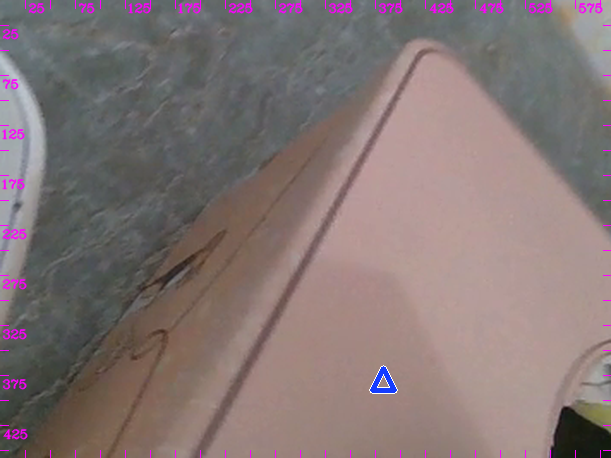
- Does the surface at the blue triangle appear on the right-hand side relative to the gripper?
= yes
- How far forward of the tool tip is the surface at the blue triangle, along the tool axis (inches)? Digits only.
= 0.4
